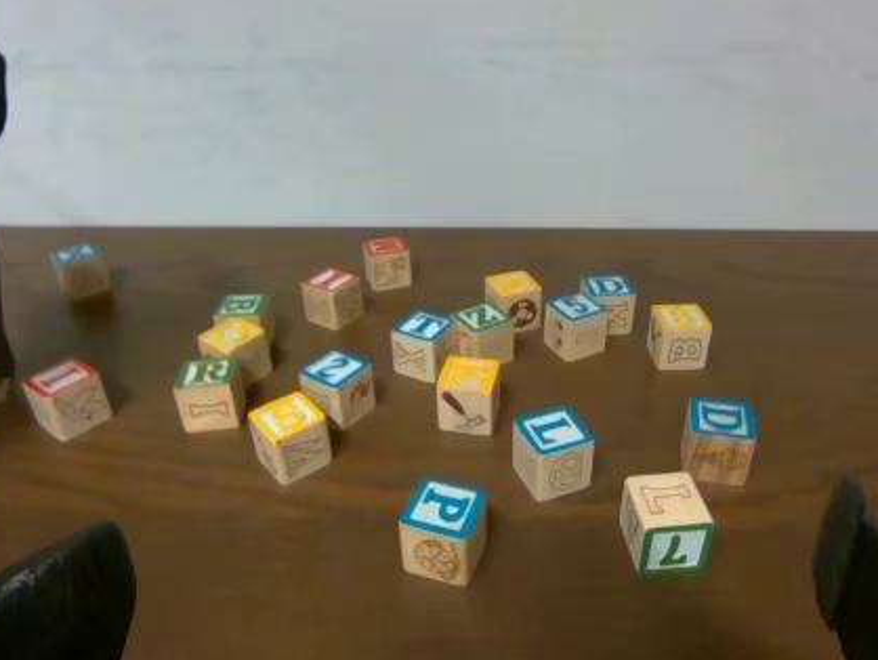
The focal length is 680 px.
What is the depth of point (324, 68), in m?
0.56
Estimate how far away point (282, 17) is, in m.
0.54
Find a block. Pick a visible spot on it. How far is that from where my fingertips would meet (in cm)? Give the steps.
Where the fingertips would meet: at (469, 586), depth ≈ 9.5 cm
Block: at (442, 528), depth ≈ 28.0 cm
Forward = object depth - fingertip depth = 28.0 - 9.5 = 18.5 cm
Right of the fingertips ≈ -1.1 cm
Down from the fingertips ≈ 4.4 cm
Total distance = √(forward² + right² + down²) = √(18.5² + (-1.1)² + 4.4²) = 19.0 cm
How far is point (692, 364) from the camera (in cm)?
42.7
